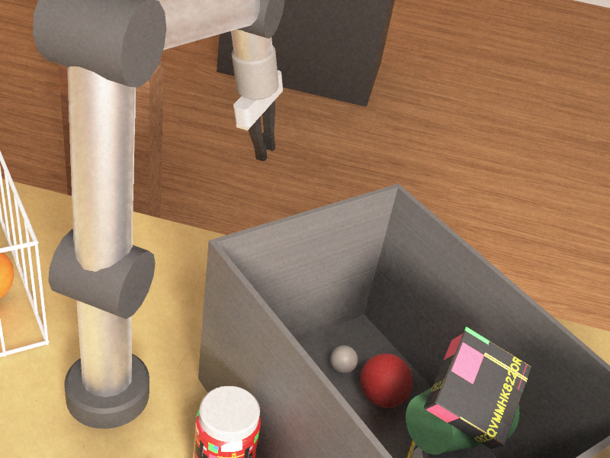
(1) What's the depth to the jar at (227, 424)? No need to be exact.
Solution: 73 cm
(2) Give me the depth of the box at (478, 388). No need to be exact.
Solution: 69 cm
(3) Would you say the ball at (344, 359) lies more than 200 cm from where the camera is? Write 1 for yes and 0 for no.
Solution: 0
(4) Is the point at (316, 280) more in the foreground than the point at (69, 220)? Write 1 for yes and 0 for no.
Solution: 1
